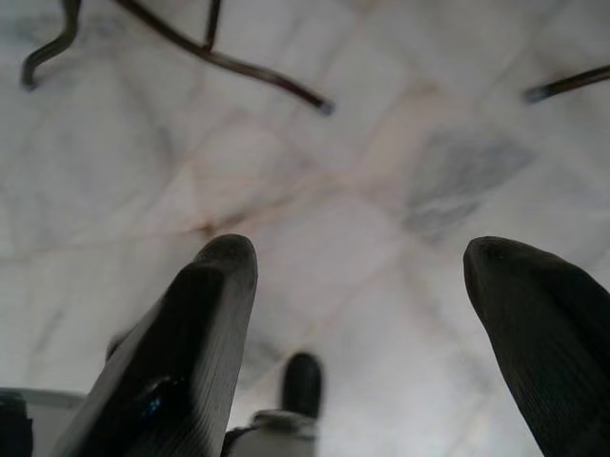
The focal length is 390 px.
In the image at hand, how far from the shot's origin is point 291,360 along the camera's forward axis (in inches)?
25.09

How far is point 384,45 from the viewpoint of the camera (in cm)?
80.3

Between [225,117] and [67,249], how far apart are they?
16.13 inches

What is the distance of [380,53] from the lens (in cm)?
79.9

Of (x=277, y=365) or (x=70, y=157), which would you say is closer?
(x=277, y=365)

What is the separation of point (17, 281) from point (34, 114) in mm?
357

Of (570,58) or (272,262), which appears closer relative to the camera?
(272,262)

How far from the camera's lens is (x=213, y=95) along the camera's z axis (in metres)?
0.782

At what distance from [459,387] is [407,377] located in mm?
83

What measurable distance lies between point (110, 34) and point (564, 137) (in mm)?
973

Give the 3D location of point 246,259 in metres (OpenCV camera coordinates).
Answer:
(-0.015, 0.008, 0.096)

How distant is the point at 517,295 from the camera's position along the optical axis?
76 millimetres

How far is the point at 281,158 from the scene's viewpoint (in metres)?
0.725

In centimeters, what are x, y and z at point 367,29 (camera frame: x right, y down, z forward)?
(13.2, -41.8, 80.8)

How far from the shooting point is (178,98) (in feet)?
2.597

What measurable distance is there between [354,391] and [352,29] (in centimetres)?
70.7

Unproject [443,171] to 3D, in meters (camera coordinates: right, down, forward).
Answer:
(0.255, -0.101, 0.705)

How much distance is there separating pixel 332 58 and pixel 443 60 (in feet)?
0.763

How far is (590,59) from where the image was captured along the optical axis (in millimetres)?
787

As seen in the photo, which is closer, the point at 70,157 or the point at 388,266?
the point at 388,266

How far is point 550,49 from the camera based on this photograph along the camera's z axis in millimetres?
794
